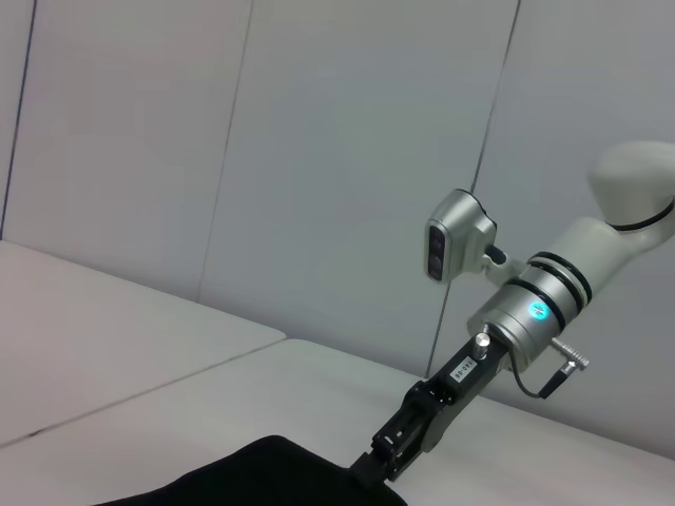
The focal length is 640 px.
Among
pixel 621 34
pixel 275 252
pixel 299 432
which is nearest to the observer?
pixel 299 432

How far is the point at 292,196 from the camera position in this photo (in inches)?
33.66

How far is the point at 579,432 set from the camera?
0.74m

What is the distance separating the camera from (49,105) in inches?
38.32

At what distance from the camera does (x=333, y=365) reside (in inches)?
30.92

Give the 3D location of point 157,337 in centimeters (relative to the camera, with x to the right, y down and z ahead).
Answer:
(-20.0, 9.5, 74.6)

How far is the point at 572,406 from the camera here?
29.89 inches

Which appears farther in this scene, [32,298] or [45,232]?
[45,232]

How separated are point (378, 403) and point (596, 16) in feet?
1.60

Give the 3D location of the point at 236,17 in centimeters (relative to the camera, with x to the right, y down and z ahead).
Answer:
(-12.4, -31.7, 85.6)

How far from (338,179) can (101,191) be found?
0.37 metres

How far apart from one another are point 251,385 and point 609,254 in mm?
363

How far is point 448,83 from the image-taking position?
2.532ft

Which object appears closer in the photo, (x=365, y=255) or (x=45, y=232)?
(x=365, y=255)

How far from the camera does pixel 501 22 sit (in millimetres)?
746

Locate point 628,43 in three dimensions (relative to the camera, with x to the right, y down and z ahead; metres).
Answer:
(0.324, -0.232, 0.706)

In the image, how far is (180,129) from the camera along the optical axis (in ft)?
2.96

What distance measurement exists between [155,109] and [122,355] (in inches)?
15.63

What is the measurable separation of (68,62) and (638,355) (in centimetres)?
86.2

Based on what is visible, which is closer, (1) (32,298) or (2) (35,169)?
(1) (32,298)

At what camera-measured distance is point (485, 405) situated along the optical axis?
762 mm

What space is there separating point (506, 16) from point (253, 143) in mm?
352

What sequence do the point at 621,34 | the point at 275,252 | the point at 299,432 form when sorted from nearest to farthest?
1. the point at 299,432
2. the point at 621,34
3. the point at 275,252
